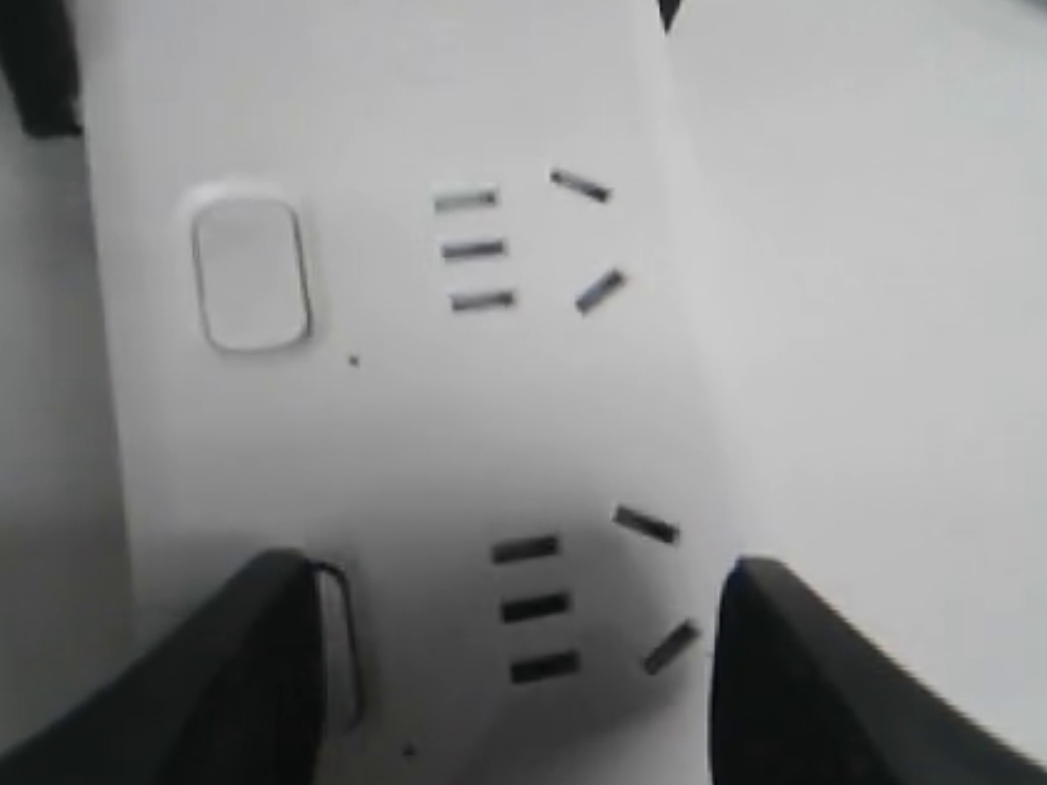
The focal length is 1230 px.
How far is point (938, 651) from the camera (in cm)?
16.9
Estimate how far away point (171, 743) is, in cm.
8.0
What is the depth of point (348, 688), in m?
0.125
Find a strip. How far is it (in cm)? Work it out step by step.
Pixel: (383, 68)
Edges: (125, 493), (749, 426)
Size in the image = sqrt((749 - 125)^2 + (493 - 426)^2) = 628 px
Real size: about 6.9 cm
Depth = focal length * real size / size in the image = 1230 * 6.9 / 628 = 13.5 cm
